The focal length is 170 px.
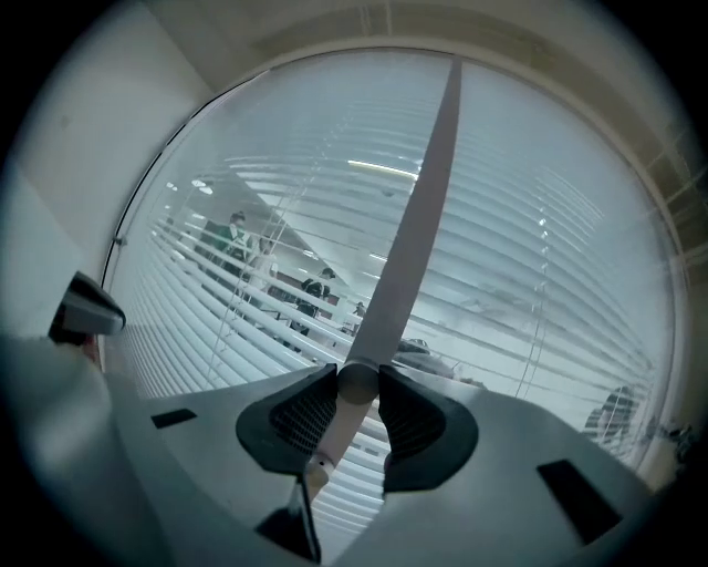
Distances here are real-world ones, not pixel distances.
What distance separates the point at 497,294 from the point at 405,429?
136 mm

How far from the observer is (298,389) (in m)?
0.07

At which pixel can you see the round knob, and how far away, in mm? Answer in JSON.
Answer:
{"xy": [357, 381], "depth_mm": 107}

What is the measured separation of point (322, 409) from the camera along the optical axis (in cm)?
8.9

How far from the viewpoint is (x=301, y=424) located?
6.7 centimetres

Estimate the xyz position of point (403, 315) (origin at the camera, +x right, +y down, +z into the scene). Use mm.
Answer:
(36, 26, 122)

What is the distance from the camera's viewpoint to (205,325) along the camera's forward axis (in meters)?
0.17

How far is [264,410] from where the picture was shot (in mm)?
50

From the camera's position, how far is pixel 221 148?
0.949 ft

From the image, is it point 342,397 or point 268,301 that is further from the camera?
point 268,301

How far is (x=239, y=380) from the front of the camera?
0.493 feet

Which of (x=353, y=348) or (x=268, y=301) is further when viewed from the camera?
(x=268, y=301)

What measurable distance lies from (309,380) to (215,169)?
45.7 centimetres

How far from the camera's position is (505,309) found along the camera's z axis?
0.12 meters

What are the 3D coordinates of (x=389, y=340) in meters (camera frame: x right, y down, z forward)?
(0.027, 0.045, 0.122)

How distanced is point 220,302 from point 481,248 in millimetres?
306

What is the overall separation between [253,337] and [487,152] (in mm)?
385

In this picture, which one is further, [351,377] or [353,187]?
[353,187]
